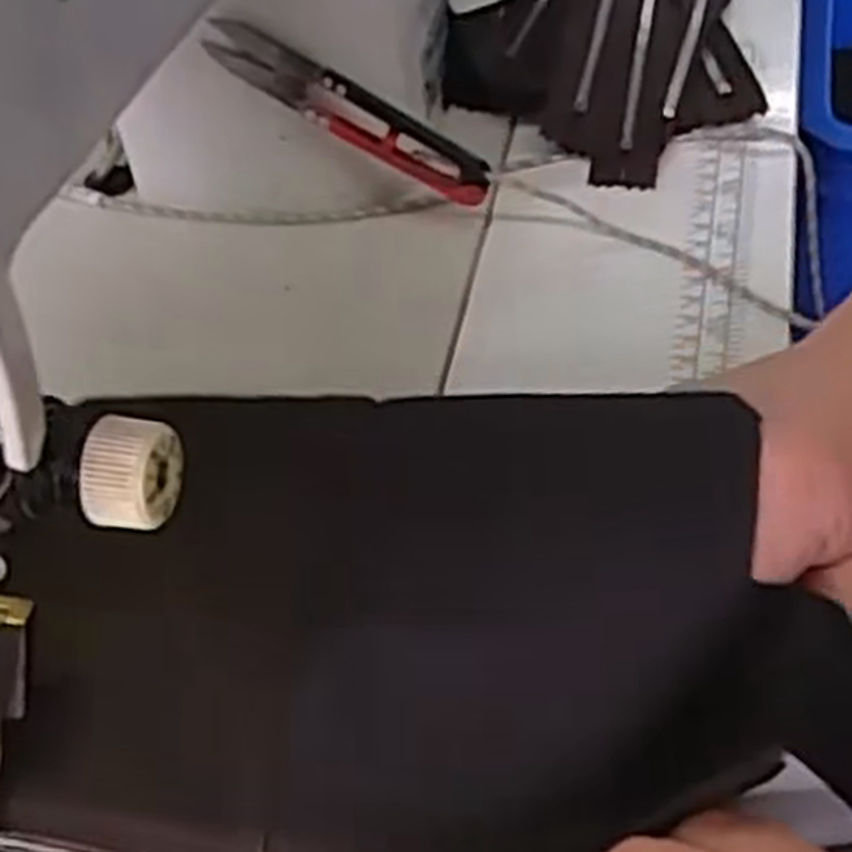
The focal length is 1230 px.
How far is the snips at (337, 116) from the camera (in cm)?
43.0
